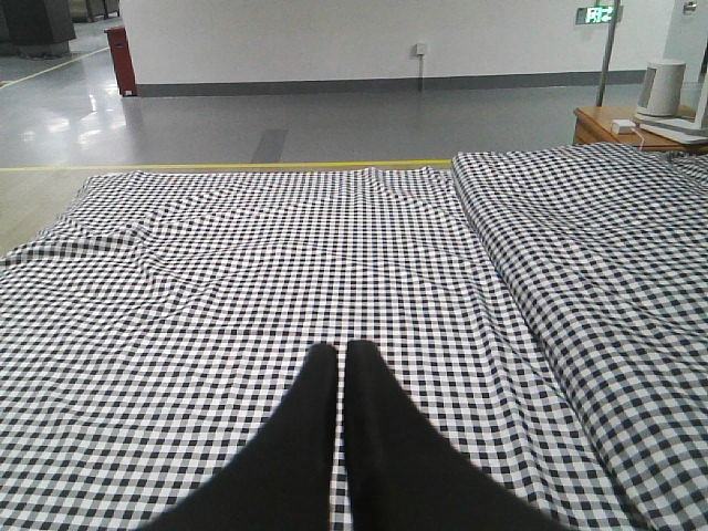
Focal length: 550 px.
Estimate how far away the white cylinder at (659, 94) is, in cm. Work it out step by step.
Actual size ≈ 18.1 cm
Edge pixels: (656, 116), (665, 59)
Size in pixels = √((665 - 656)² + (116 - 59)²) = 58 px
Distance = focal length × actual size / size in pixels = 550 × 18.1 / 58 = 171.6 cm
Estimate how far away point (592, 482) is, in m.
0.609
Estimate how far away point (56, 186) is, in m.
2.958
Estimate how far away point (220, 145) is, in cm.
353.3
